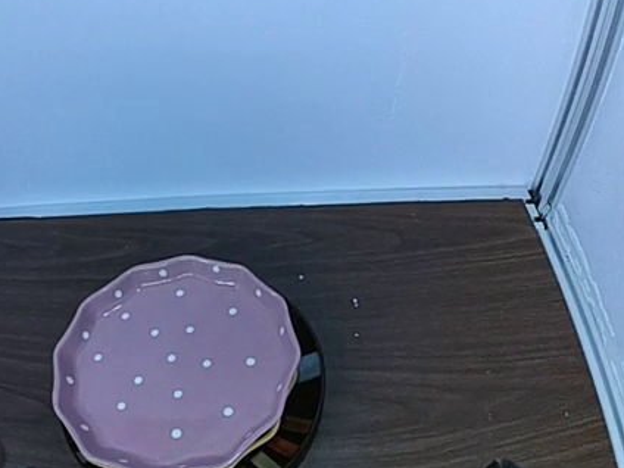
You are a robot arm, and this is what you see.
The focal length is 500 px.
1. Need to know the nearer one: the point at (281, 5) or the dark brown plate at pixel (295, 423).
dark brown plate at pixel (295, 423)
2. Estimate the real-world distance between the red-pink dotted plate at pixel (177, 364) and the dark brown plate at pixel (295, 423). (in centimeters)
10.1
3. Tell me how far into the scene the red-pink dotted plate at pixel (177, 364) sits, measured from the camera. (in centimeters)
36.6
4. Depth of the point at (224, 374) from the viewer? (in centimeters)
36.0
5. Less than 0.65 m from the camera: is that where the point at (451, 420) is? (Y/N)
Y
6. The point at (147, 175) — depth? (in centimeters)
54.5
